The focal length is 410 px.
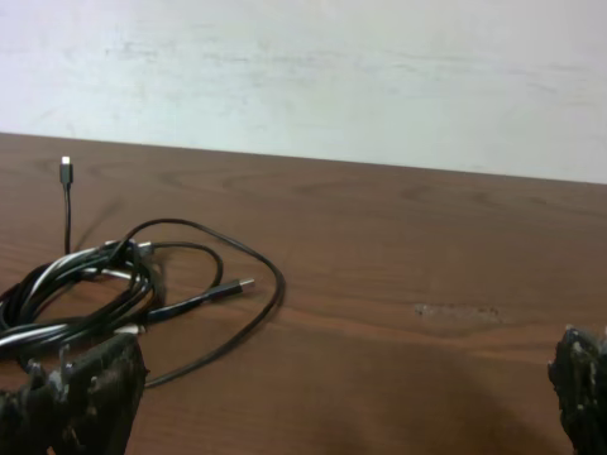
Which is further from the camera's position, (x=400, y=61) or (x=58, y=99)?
(x=58, y=99)

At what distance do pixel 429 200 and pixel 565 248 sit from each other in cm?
16.5

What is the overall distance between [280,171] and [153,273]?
267 mm

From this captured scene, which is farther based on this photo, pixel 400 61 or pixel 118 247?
pixel 400 61

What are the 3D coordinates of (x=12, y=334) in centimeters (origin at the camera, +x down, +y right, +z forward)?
(7.2, -19.6, 29.3)

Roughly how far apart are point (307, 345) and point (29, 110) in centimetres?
66.4

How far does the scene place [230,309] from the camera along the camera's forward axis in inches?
14.02

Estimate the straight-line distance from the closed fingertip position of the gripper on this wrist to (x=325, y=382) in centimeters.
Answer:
20.7

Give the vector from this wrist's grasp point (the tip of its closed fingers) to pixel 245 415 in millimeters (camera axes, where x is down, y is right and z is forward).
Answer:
(88, -45, 176)

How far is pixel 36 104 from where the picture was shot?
2.308ft

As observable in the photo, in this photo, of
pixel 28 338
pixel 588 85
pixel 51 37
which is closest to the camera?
pixel 28 338

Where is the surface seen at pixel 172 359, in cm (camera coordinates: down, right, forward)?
(9.8, -9.6, 31.2)

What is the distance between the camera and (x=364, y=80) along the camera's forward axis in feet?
1.82

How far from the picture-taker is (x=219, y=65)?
1.951 ft

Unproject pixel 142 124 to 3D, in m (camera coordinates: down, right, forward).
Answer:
(-0.164, -0.254, 0.674)

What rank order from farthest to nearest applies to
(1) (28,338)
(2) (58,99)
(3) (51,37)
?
(2) (58,99) > (3) (51,37) > (1) (28,338)

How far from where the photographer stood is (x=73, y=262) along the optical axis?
0.38 meters

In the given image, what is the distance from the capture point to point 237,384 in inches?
11.45

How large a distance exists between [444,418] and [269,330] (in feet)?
0.48

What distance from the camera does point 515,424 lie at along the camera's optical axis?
0.25 metres

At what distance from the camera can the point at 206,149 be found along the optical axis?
0.67 meters

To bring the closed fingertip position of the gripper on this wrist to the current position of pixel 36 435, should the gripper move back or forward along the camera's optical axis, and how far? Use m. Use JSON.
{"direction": "back", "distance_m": 0.029}

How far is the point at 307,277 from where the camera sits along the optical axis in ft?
1.27

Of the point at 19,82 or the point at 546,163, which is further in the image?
the point at 19,82

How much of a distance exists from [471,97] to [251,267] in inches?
14.58

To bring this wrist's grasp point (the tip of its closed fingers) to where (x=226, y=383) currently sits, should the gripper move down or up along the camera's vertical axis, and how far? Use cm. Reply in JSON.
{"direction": "down", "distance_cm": 7.4}

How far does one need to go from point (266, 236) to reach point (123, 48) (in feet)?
1.27
